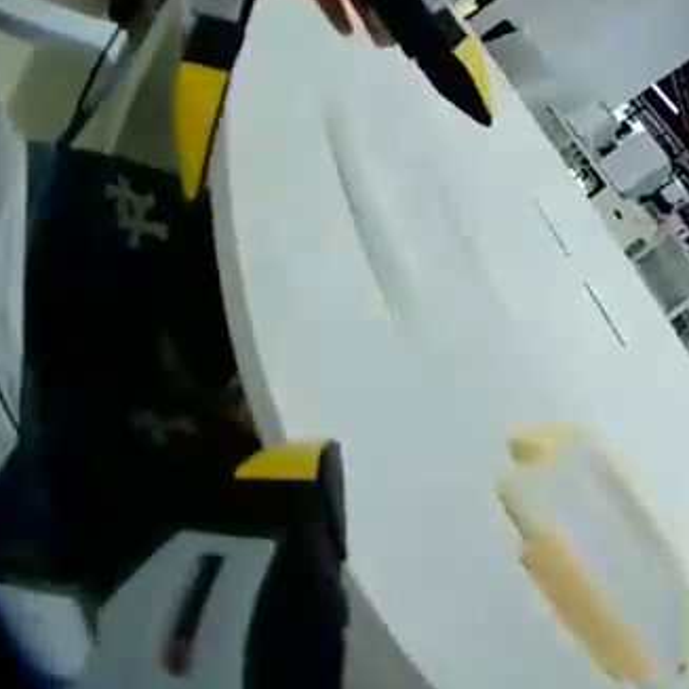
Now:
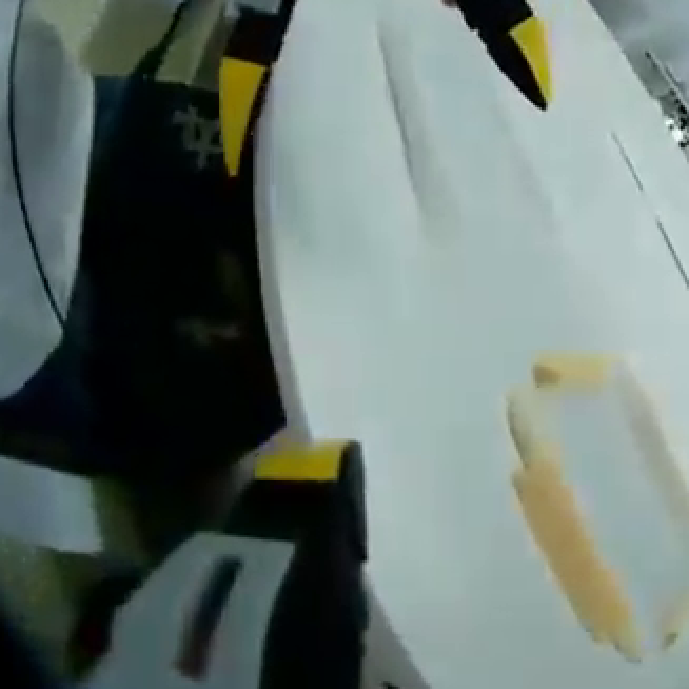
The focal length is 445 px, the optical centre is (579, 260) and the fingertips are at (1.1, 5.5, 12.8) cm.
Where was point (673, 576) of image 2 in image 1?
[671, 615]
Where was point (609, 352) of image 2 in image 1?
[569, 418]
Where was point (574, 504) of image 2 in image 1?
[579, 568]
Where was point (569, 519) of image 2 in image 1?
[575, 581]
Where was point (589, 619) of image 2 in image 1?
[609, 664]
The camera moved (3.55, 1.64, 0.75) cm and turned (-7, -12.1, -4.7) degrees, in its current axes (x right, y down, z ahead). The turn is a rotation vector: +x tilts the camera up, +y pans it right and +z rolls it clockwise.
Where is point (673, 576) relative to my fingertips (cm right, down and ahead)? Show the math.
Same point in image 1: (671, 615)
Lens distortion: too large to triangulate
Depth ≈ 26.9 cm
Right of the camera ≈ 7.1 cm
Down from the camera ≈ 24.0 cm
From the fingertips = (right, down, depth) − fingertips = (7.1, 24.0, 26.9) − (1.1, 5.5, 12.8) = (6.0, 18.5, 14.1) cm
Would closing now pinch that exact spot? no
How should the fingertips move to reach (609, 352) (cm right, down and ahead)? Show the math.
Same point in image 1: (569, 418)
Lens distortion: small
Corrected for the turn = (569, 418) rotated by (7, 12.1, 4.7) degrees = (652, 363)
Disparity in x = 652 − 609 = 43 px
Pixels from centre = 652 − 579 = 73 px
Depth = (focal length × move right − pixels from centre × move ahead) / disparity = (445 × 3.55 − 73 × 0.75) / 43 = (1579.75 − 54.75) / 43 = 1525 / 43 = 35.5 cm
Right of the camera ≈ 2.5 cm
Down from the camera ≈ 7.6 cm
From the fingertips = (right, down, depth) − fingertips = (2.5, 7.6, 35.5) − (1.1, 5.5, 12.8) = (1.4, 2.1, 22.7) cm
Would closing now pinch that exact spot? no
